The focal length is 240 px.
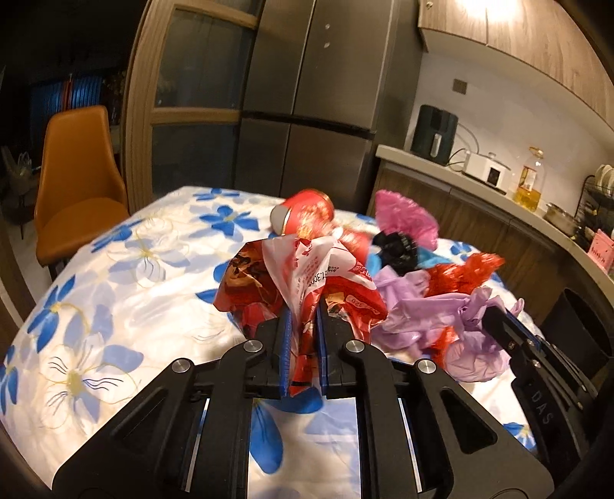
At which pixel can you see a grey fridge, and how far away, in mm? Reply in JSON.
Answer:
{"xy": [307, 115], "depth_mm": 869}

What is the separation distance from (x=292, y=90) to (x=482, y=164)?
94.5 cm

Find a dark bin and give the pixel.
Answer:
(576, 326)

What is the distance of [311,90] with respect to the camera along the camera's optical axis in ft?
2.68

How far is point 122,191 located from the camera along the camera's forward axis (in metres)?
0.77

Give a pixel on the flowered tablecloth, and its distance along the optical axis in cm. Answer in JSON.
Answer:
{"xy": [127, 276], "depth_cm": 19.6}

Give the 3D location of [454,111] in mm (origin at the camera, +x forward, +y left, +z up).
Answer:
(1020, -899, 800)

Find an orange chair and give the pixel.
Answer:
(77, 184)

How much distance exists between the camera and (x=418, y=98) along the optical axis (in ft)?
3.66

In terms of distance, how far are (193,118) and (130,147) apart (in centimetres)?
34.3

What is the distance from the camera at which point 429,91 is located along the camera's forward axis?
1.06m

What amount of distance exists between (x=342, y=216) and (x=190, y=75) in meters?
1.02

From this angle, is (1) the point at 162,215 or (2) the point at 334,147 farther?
(2) the point at 334,147

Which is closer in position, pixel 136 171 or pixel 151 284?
pixel 151 284

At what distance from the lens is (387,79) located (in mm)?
694

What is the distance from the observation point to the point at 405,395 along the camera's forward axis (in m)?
0.06

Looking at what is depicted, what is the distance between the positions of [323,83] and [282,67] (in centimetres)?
24.8

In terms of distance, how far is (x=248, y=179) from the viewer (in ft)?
3.88

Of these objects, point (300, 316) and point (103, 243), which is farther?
point (103, 243)

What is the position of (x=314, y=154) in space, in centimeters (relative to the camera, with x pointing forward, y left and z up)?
(91.5, -4.3, 37.0)

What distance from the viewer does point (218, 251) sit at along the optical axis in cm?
28.2
